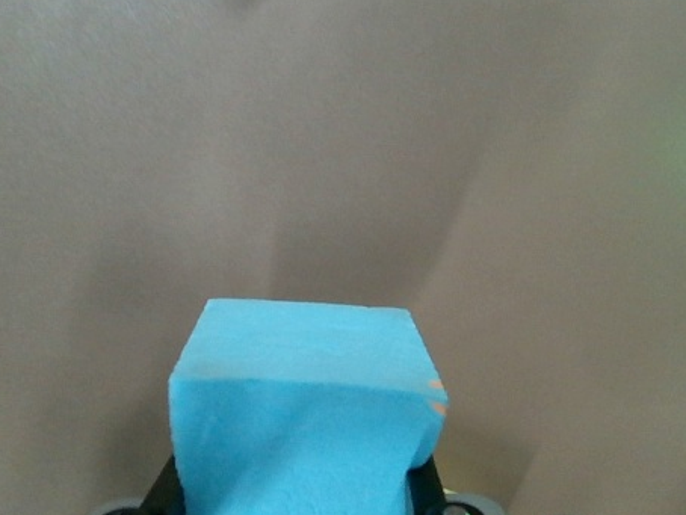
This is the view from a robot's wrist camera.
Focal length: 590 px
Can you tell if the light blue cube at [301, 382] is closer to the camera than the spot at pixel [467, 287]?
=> Yes.
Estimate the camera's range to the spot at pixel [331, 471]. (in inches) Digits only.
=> 5.0
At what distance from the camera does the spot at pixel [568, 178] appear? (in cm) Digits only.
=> 28.3
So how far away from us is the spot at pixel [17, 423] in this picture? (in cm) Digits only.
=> 23.6
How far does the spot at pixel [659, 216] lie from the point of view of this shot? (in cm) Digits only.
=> 30.2
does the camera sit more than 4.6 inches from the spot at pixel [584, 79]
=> Yes.
